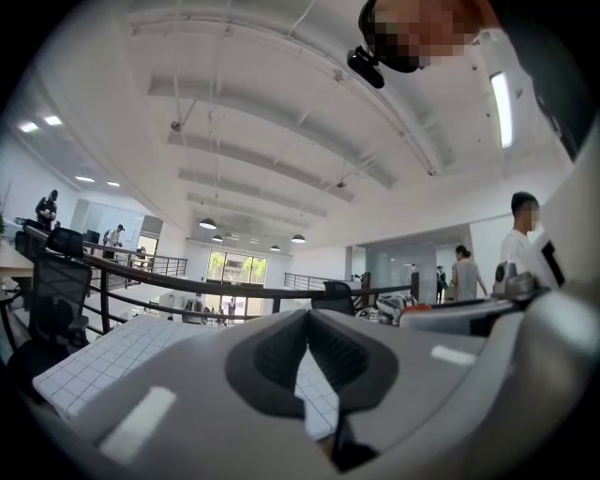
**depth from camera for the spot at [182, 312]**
approx. 742 mm

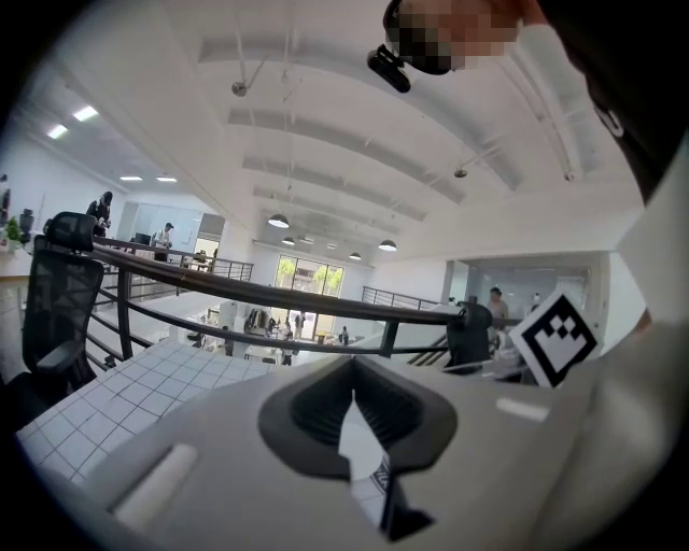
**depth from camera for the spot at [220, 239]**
approx. 3737 mm

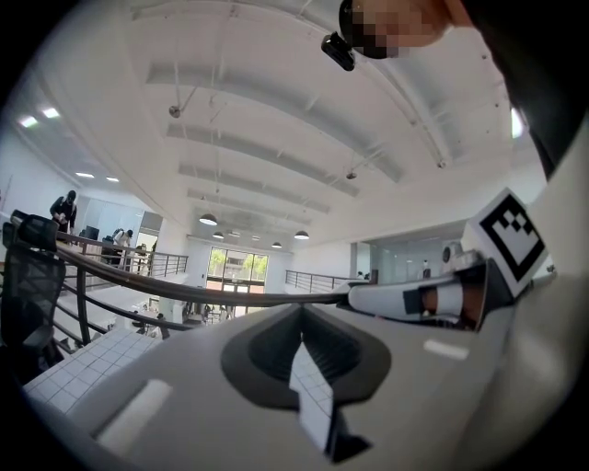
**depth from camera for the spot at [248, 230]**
approx. 5930 mm

